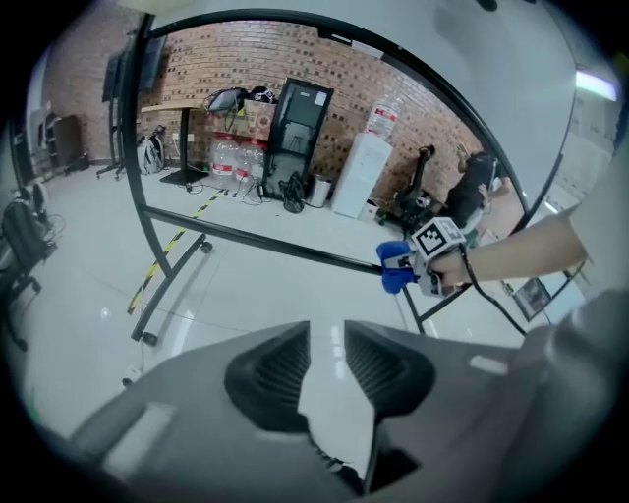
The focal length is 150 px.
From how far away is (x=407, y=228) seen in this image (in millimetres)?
1651

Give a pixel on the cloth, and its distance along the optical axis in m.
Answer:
(394, 282), 0.352 m

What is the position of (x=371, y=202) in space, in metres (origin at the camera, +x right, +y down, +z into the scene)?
(0.555, -0.569, 1.602)

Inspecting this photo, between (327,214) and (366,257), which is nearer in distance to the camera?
(366,257)

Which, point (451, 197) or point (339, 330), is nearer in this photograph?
point (339, 330)

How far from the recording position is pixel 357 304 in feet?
2.49

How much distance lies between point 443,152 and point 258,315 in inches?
100.52

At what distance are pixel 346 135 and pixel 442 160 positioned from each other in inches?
53.34

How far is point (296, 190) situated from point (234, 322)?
1055 millimetres

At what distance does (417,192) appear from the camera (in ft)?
4.39

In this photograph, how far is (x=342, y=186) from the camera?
4.401ft

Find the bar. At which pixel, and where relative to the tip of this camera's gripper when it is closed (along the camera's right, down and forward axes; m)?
(274, 246), offset (-0.115, -0.068, 0.216)

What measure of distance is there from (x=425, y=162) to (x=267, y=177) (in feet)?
5.02

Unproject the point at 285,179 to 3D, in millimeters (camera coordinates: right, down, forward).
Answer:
(-318, -641, 1199)

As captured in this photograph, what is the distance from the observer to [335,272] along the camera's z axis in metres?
0.89

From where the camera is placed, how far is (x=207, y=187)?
44.08 inches

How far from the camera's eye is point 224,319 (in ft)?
1.61

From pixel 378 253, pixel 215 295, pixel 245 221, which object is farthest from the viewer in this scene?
pixel 245 221

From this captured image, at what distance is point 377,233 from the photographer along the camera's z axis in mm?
1527
